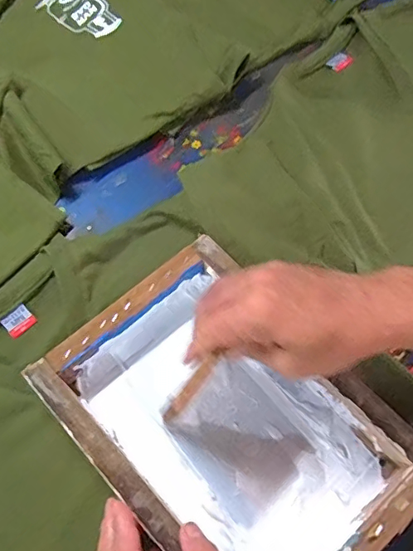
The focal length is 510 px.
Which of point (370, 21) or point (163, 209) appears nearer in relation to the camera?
point (163, 209)

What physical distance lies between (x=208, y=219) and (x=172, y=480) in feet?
0.868

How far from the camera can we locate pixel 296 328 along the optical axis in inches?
13.98

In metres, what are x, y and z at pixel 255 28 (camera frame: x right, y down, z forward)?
(0.064, -0.321, 0.671)

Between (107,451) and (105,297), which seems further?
(105,297)

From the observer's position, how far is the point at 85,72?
642 mm

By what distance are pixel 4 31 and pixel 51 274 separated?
1.245 ft

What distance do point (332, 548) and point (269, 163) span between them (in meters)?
0.387

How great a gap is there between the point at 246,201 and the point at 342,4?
35.7 cm

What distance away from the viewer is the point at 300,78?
0.658m

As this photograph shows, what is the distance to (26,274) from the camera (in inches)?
21.03

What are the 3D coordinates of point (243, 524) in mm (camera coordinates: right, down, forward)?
(32, 219, 447)

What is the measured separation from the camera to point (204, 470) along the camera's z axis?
0.464 m

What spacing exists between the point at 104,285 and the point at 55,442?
0.164 meters

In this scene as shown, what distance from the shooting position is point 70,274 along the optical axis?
0.531m

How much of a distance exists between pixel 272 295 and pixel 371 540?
21.9 cm

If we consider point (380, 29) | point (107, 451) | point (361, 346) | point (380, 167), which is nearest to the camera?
point (361, 346)

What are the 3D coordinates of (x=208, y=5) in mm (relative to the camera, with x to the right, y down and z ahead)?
(2, -362, 689)

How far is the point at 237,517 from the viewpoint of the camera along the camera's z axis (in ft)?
1.472

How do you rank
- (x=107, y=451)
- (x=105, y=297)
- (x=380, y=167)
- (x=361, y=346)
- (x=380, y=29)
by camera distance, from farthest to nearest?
(x=380, y=29), (x=380, y=167), (x=105, y=297), (x=107, y=451), (x=361, y=346)

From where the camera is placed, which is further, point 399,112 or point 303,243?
point 399,112

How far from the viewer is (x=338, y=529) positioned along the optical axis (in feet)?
1.420

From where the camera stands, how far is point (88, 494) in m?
0.471
